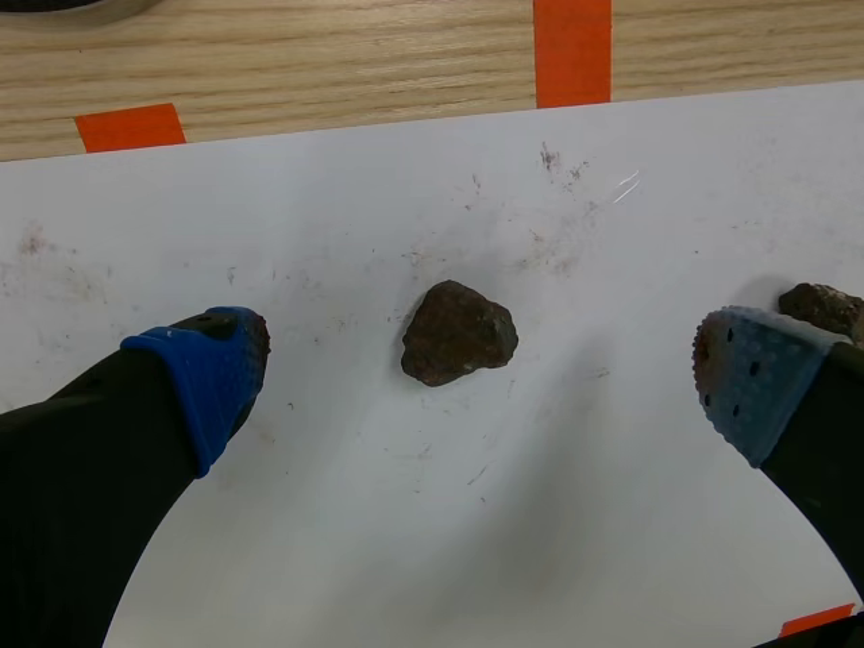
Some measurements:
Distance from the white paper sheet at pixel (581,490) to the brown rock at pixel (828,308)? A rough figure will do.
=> approximately 0.09 m
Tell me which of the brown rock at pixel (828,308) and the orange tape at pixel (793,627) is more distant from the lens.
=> the orange tape
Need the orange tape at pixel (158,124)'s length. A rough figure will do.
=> approximately 0.02 m
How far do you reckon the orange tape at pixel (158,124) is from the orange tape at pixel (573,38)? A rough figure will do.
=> approximately 0.10 m
